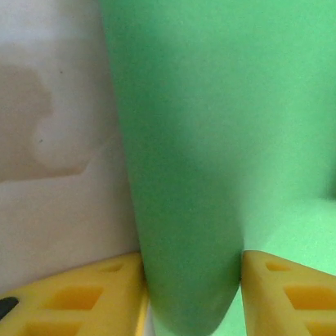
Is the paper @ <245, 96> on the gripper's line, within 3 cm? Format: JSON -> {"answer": false}
